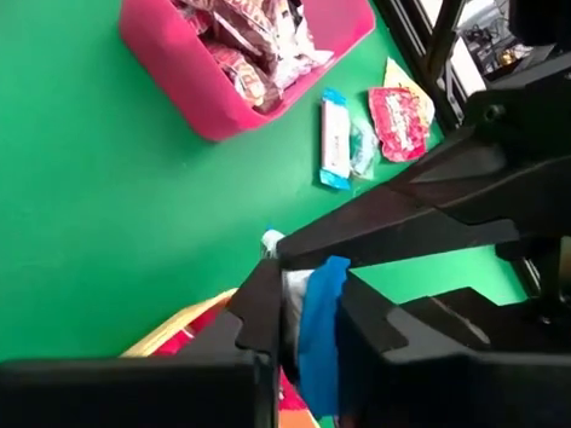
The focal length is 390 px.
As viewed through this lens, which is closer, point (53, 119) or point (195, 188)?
point (53, 119)

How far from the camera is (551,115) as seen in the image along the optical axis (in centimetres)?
9.9

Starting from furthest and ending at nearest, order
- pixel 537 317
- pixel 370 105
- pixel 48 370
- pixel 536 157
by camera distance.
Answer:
pixel 370 105 → pixel 537 317 → pixel 536 157 → pixel 48 370

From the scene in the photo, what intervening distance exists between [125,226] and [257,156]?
0.12m

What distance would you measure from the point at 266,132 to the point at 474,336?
246 mm

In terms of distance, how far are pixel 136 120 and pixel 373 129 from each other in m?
0.26

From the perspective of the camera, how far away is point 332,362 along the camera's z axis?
0.263 ft

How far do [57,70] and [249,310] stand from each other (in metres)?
0.23

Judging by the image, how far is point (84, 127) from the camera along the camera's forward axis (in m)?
0.23

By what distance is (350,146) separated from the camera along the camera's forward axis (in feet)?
1.28

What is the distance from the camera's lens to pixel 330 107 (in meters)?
0.37

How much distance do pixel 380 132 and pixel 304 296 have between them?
1.191 feet

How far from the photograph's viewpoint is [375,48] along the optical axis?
46.8 centimetres

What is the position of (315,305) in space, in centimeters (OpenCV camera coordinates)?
(0.6, 1.9, 8.5)

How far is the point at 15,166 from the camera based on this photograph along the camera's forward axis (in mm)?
203

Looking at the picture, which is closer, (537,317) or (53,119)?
(537,317)

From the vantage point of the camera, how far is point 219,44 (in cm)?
25.3

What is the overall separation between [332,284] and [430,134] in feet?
1.53

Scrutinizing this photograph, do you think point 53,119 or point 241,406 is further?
point 53,119

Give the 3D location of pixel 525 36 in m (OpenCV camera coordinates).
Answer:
(0.073, -0.054, 0.125)

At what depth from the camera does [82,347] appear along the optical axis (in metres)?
0.21

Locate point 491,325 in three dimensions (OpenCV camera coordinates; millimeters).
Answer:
(61, 33, 122)

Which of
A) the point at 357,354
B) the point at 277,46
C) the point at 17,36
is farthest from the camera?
the point at 277,46
